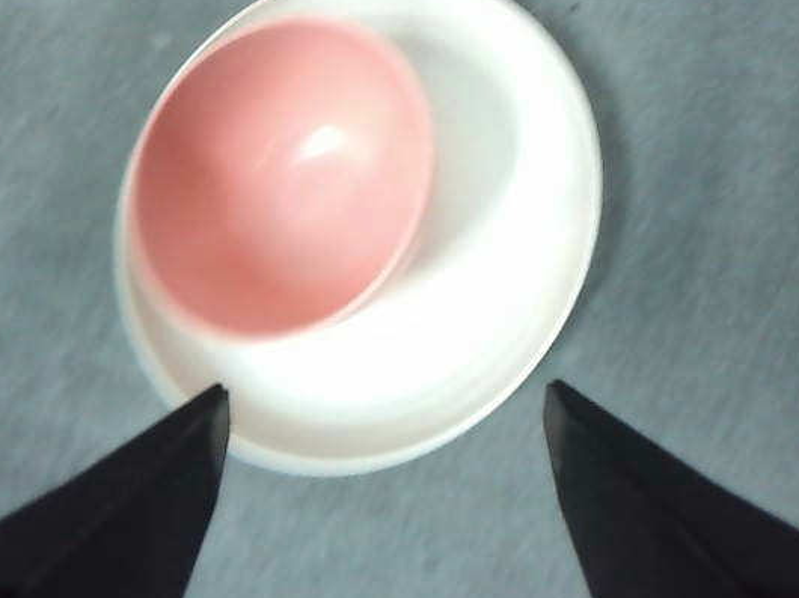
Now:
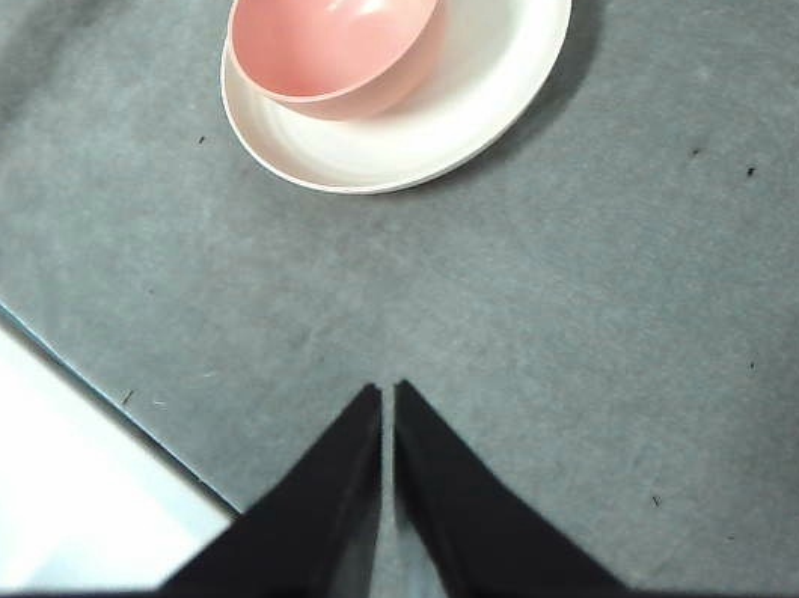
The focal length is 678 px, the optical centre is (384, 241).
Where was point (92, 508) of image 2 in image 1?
out of view
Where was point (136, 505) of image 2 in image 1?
out of view
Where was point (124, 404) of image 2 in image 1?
out of view
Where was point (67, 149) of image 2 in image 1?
out of view
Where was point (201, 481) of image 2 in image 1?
out of view
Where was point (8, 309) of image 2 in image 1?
out of view
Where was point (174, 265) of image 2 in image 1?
out of view
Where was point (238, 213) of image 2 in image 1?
out of view
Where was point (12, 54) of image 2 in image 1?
out of view
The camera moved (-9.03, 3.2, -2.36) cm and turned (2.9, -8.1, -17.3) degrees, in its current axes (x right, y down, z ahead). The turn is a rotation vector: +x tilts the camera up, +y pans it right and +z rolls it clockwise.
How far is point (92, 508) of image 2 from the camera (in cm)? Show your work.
Same point in image 1: out of view, so can't triangulate
Depth by eye ≈ 34.7 cm
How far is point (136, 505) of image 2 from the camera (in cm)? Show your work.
Same point in image 1: out of view, so can't triangulate
Depth by eye ≈ 34.0 cm
